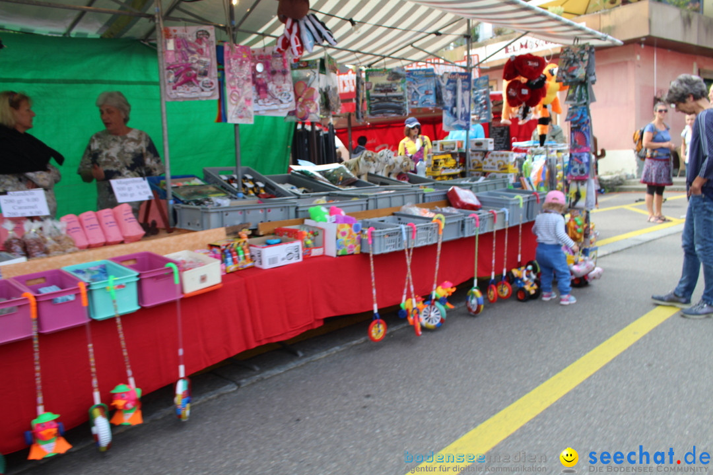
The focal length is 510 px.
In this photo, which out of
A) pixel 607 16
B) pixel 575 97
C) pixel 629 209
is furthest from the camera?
pixel 607 16

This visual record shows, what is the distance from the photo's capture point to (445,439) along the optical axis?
116 inches

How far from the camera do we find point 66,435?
10.2ft

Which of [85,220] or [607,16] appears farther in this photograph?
[607,16]

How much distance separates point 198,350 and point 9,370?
1.08 m

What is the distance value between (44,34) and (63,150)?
1226mm

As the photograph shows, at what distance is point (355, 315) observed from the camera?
509 cm

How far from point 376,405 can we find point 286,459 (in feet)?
2.54

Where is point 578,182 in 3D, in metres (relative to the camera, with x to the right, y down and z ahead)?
(2.76, -0.69, 6.35)

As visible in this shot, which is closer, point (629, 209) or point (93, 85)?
point (93, 85)

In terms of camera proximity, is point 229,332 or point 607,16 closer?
point 229,332

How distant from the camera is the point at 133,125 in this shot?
625 centimetres

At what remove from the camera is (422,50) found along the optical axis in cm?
688

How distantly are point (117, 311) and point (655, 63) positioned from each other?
17346mm

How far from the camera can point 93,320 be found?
2.92 meters

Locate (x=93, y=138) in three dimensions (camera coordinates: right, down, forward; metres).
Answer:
(-2.52, -0.95, 4.90)

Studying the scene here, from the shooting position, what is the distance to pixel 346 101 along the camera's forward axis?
844cm

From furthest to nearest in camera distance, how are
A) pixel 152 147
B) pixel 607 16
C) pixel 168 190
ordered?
1. pixel 607 16
2. pixel 152 147
3. pixel 168 190

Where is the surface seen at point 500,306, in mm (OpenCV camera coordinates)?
(1530, 735, 5441)

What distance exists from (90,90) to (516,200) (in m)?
4.94

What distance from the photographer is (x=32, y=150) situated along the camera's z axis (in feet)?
13.6

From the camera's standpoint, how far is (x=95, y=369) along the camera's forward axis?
2.91 meters

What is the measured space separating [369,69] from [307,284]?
3.39m
